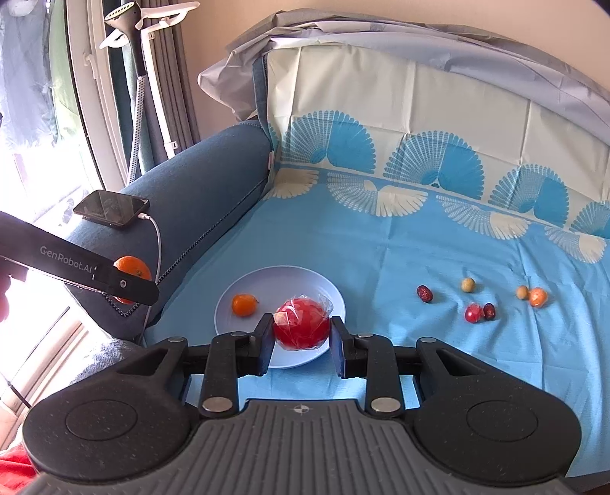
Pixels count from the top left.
> Find the depth of point (501, 223). Tell me briefly.
From the lens, point (501, 223) is about 56.6 centimetres away.
> Is point (193, 86) at less than 200 centimetres from the camera? Yes or no?
yes
> Next: point (293, 27) or point (401, 37), which is closer to the camera? Tell me briefly.
Between point (293, 27) and point (401, 37), the one more in the foreground is point (401, 37).
> Check whether the distance from the camera to point (344, 187) is below 40 centimetres. Yes or no?
no
> Checking: how far is point (321, 54) from my camera right now? Tell me briefly.
Point (321, 54) is at a depth of 59.0 centimetres.
> Measure the straight-line distance from point (494, 206) to point (293, 27). Tell me briefly.
The 3D distance between point (494, 206) and point (293, 27) comes to 70.8 centimetres.
> Point (494, 206): less than 30 centimetres from camera? Yes or no?
no
